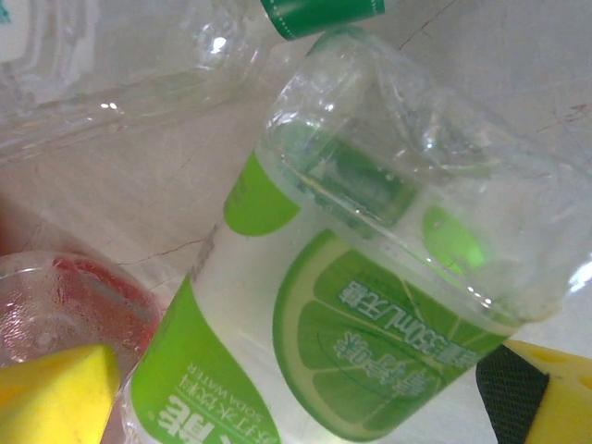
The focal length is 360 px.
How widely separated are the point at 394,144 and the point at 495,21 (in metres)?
0.035

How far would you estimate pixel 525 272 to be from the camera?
0.102 meters

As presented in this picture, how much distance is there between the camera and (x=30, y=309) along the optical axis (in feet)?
0.382

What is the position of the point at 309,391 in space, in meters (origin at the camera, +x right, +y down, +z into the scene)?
(0.003, 0.031, 0.066)

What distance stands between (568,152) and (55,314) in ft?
0.518

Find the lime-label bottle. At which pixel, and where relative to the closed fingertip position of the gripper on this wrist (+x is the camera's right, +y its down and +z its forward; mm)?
(370, 277), offset (10, -27, -38)

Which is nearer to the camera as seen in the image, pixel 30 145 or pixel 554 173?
pixel 554 173

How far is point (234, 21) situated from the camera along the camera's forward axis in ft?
0.322

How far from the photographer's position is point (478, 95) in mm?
90

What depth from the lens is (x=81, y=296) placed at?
12.8 cm

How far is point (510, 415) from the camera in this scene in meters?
0.081

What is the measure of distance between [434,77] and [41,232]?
0.505ft

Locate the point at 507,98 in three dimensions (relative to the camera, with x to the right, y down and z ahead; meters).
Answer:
(0.053, -0.031, 0.089)

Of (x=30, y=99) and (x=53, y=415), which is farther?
(x=30, y=99)

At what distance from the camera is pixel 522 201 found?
0.315 feet

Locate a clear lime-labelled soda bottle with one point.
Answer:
(351, 314)

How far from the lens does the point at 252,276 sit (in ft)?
0.204

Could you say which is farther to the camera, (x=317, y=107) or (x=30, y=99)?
(x=30, y=99)

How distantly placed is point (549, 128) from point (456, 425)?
104 millimetres
